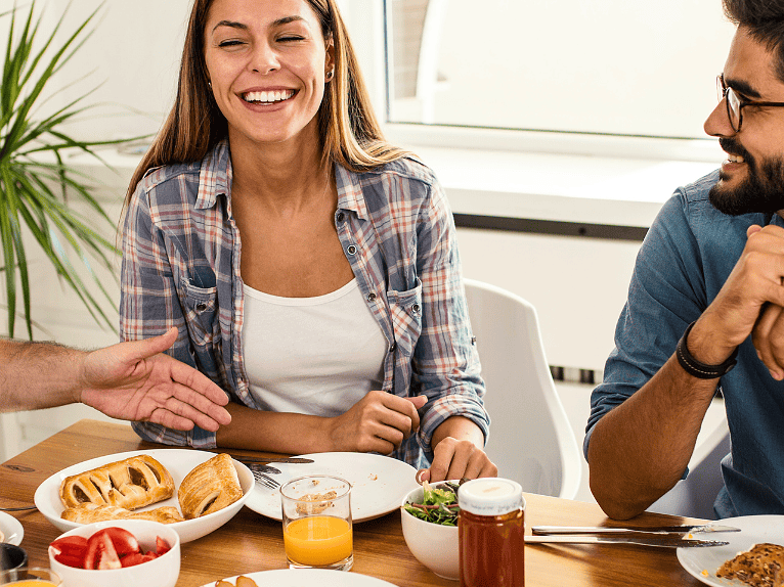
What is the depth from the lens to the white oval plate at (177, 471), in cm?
143.7
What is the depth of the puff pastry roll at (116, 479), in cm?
143.8
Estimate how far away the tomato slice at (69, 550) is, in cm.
115.6
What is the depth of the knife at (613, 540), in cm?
128.8
